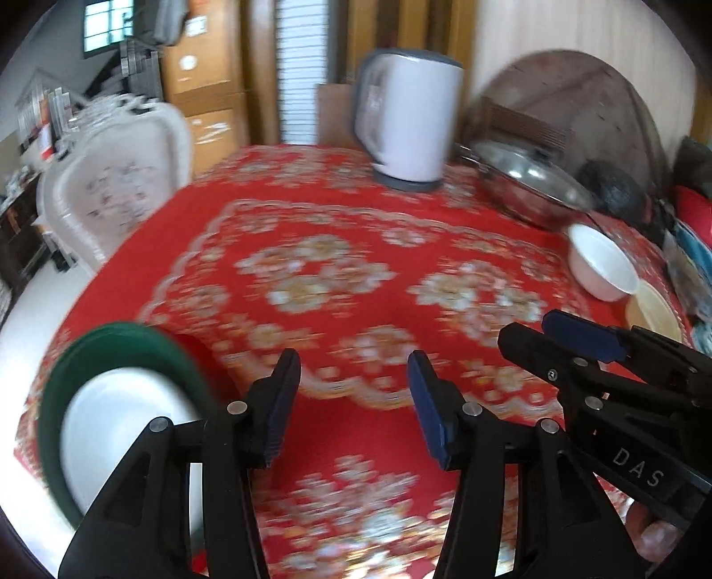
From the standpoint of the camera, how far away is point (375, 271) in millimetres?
307

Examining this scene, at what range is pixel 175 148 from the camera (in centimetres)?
57.2

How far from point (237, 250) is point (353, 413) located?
0.243 metres

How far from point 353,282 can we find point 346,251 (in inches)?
2.06

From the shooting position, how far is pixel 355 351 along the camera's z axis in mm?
240

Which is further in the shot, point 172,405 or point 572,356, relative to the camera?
point 172,405

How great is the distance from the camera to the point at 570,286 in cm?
30.9

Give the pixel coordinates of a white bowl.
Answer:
(603, 267)

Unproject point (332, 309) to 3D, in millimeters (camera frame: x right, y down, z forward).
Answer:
(-20, 17, 269)

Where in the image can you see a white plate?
(120, 414)

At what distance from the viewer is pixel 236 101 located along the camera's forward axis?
78.0 cm

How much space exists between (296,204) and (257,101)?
0.794 meters

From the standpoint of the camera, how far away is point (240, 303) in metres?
0.270

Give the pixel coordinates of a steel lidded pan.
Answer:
[525, 183]

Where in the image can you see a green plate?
(58, 374)

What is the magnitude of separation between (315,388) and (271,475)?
81mm

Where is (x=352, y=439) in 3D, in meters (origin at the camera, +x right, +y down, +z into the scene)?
(0.000, 0.112, 0.187)

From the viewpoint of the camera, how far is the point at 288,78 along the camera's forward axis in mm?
787

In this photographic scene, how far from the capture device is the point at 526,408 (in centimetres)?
19.9

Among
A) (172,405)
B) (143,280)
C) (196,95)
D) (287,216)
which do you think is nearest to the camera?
(172,405)

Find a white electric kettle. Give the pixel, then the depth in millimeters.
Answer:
[407,120], 362 millimeters

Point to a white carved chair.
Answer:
(116, 178)

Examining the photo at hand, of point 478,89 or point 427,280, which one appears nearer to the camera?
point 427,280
